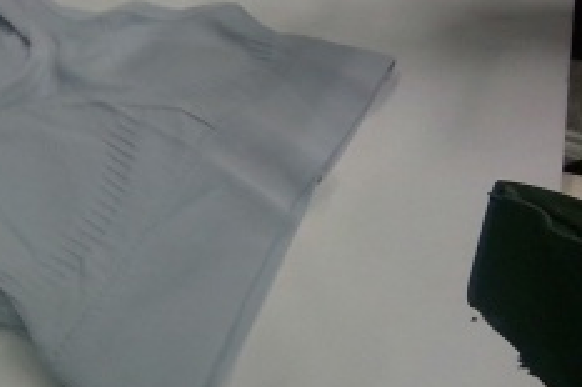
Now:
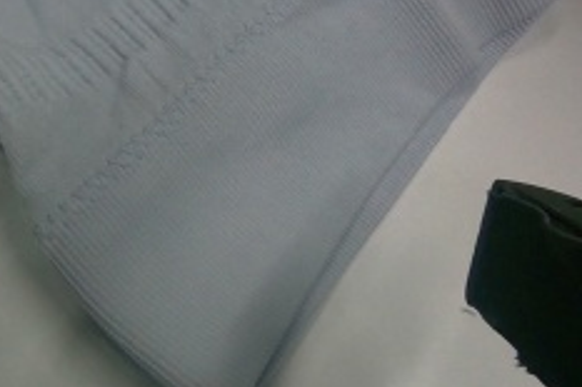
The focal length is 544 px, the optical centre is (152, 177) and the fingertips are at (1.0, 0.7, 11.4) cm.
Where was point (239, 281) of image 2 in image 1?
[171, 362]
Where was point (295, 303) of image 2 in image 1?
[211, 362]
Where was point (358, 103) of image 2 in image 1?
[223, 253]
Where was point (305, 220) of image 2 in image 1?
[207, 323]
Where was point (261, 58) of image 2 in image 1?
[158, 241]
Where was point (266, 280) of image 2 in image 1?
[188, 358]
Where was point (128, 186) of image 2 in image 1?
[97, 325]
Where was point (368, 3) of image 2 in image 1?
[213, 197]
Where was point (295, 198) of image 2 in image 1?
[198, 312]
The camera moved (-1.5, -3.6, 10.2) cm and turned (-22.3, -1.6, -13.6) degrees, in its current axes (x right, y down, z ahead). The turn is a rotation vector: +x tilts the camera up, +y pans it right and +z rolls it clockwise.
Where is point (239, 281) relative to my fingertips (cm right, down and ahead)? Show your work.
Same point in image 1: (171, 362)
Lens distortion: small
Corrected for the turn = (171, 362) rotated by (22.3, 1.6, 13.6) degrees = (168, 147)
Shift in y = 147 − 281 = -134 px
Pixels from centre = 147 − 177 = -30 px
Depth = (focal length × move down − pixels from centre × move ahead) / shift = (544 × (-3.6) − (-30) × 10.2) / (-134) = (-1958.4 − (-306)) / (-134) = -1652.4 / (-134) = 12.3 cm
Right of the camera = (x − centre x) × depth / focal length = (239 − 152) × 12.3 / 544 = 2.0 cm
Down from the camera = (y − centre y) × depth / focal length = (281 − 177) × 12.3 / 544 = 2.4 cm
Offset = (right, down, depth) − fingertips = (2.0, 2.4, 12.3) − (1.0, 0.7, 11.4) = (1.0, 1.7, 0.9) cm
Between the fingers? no
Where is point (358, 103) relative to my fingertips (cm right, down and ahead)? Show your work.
Same point in image 1: (223, 253)
Lens distortion: small
Corrected for the turn = (223, 253) rotated by (22.3, 1.6, 13.6) degrees = (245, 57)
Shift in x = 245 − 358 = -113 px
Pixels from centre = 245 − 152 = 93 px
Depth = (focal length × move right − pixels from centre × move ahead) / shift = (544 × (-1.5) − 93 × 10.2) / (-113) = (-816 − 948.6) / (-113) = -1764.6 / (-113) = 15.6 cm
Right of the camera = (x − centre x) × depth / focal length = (358 − 152) × 15.6 / 544 = 5.9 cm
Down from the camera = (y − centre y) × depth / focal length = (103 − 177) × 15.6 / 544 = -2.1 cm
Offset = (right, down, depth) − fingertips = (5.9, -2.1, 15.6) − (1.0, 0.7, 11.4) = (4.9, -2.8, 4.2) cm
Between the fingers? no
